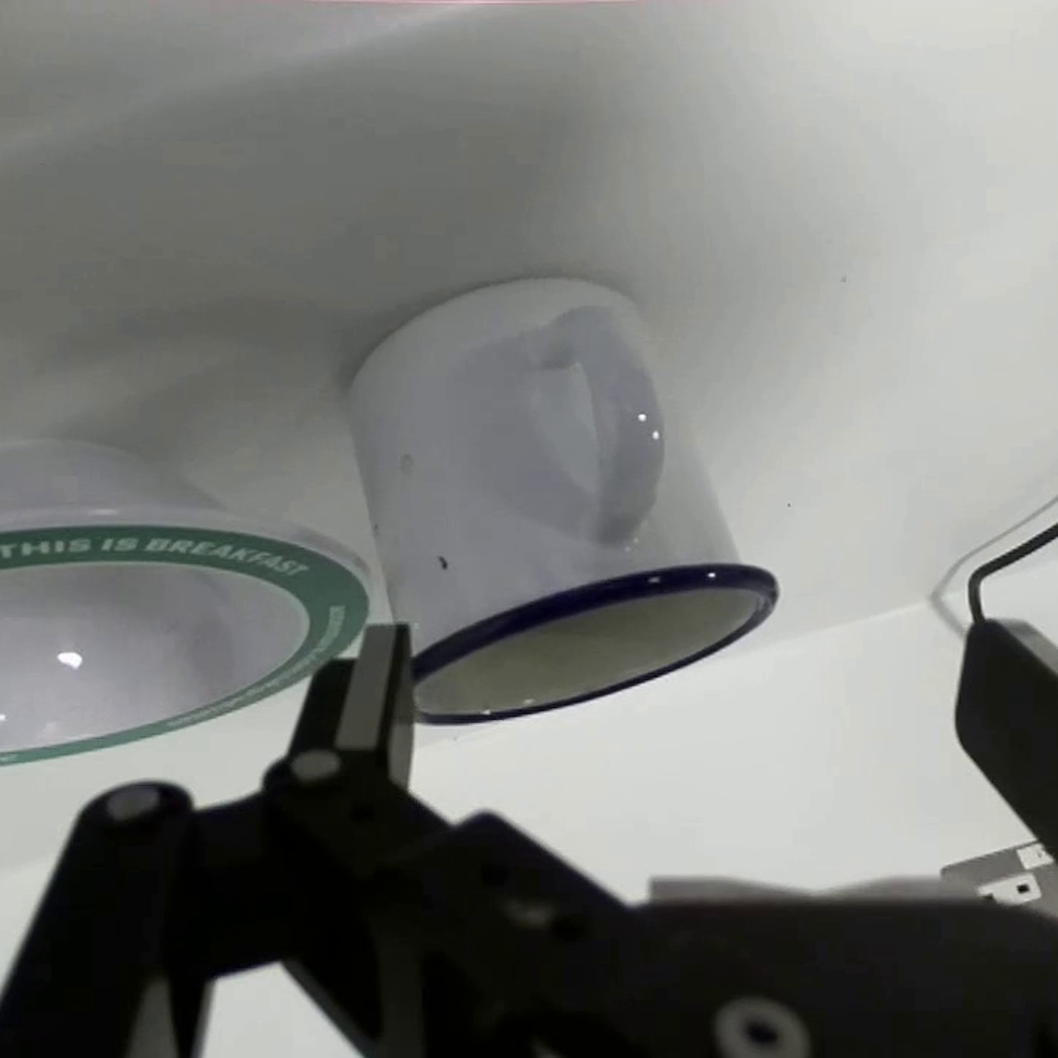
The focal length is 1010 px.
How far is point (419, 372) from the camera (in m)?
0.23
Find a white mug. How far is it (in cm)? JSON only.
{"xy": [573, 585], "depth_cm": 19.5}
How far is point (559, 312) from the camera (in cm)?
22.1
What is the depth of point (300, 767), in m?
0.12
